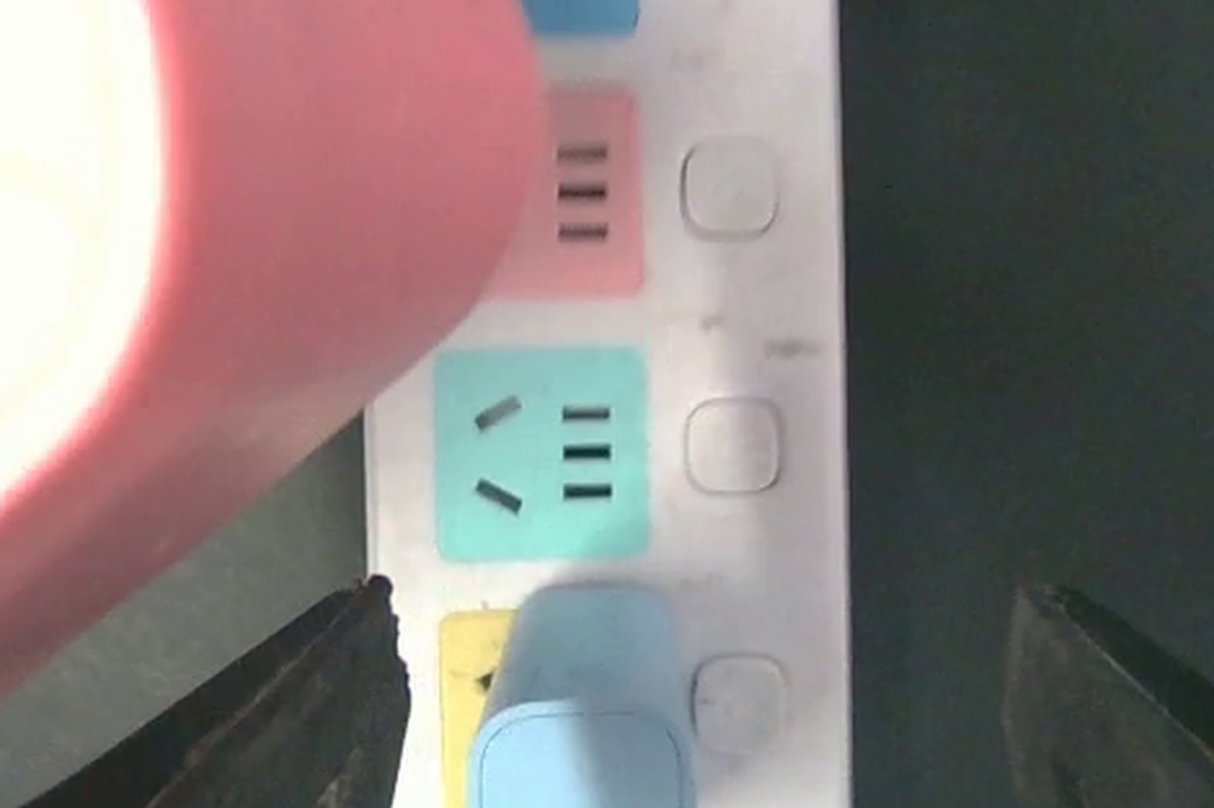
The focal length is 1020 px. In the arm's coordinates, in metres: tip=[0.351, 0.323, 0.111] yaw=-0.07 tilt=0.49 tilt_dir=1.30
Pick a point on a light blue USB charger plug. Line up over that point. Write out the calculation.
Light blue USB charger plug: at (579, 760)
Where the gripper would land: (662, 507)
Offset right in the picture ≈ -0.012 m
Offset up in the picture ≈ -0.022 m
Picture right, in the arm's axes = (cos(yaw), sin(yaw)) = (cos(-0.07), sin(-0.07)) = (0.998, -0.070)
Picture up, in the arm's axes = (-sin(yaw), cos(yaw)) = (0.070, 0.998)
Move = offset right × picture right + offset up × picture up = -0.012 × (0.998, -0.070) + (-0.022) × (0.070, 0.998) = (-0.014, -0.021) m
New position = tip + move = (0.351, 0.323) + (-0.014, -0.021) = (0.337, 0.302) m
Distance to move = √((-0.014)² + (-0.021)²) = 0.025 m
Lined up already (within 0.02 m)? 0.025 ≥ 0.02, so no
